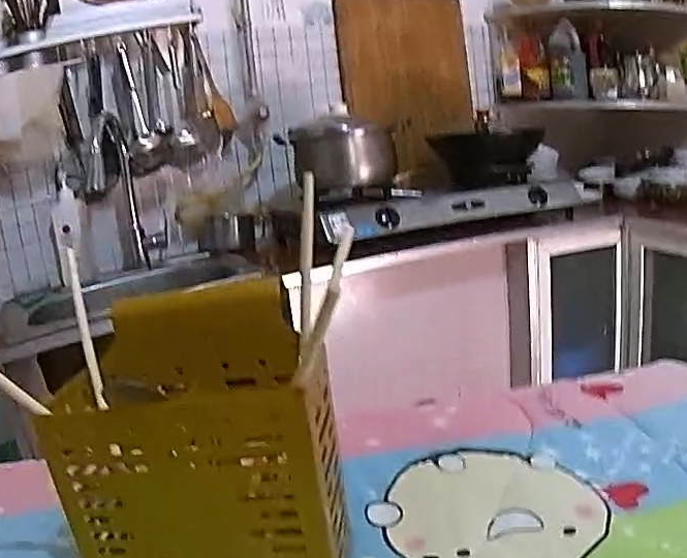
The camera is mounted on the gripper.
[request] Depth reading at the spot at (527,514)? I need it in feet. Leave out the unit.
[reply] 1.2
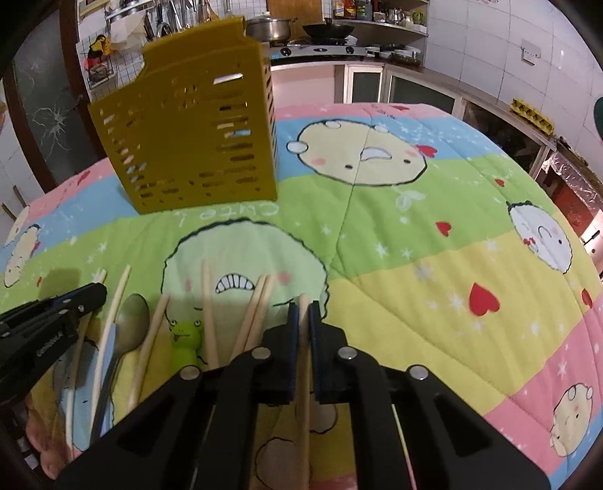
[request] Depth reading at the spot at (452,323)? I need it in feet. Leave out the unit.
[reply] 0.4
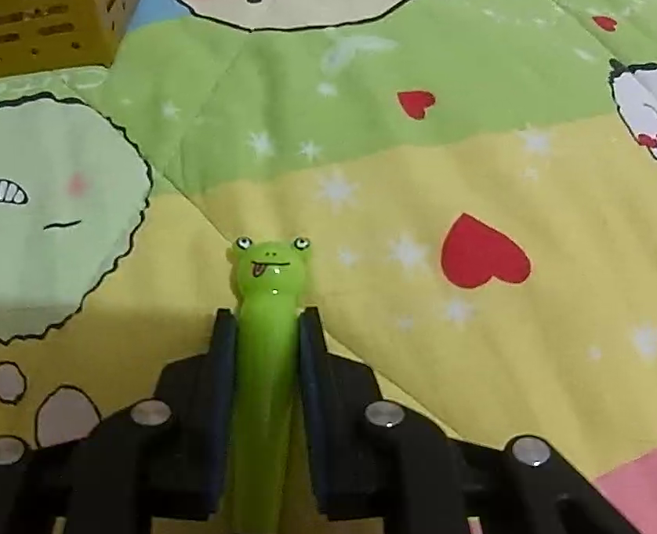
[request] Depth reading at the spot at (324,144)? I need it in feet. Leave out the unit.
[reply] 0.5
